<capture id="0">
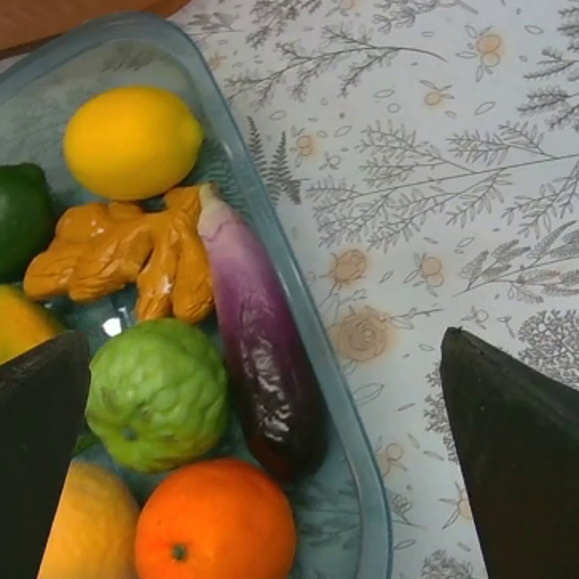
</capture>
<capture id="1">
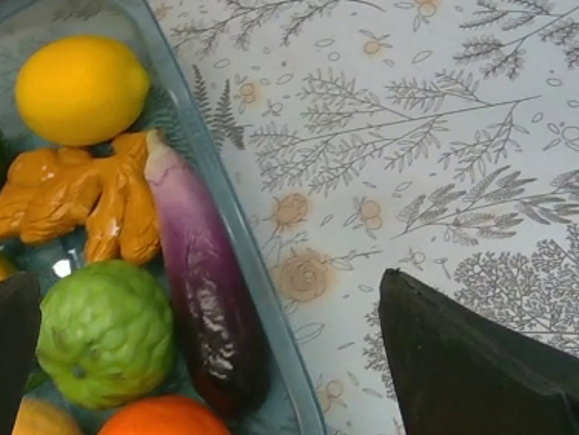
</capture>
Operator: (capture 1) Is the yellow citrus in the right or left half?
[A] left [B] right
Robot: A
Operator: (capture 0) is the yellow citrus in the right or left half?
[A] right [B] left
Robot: B
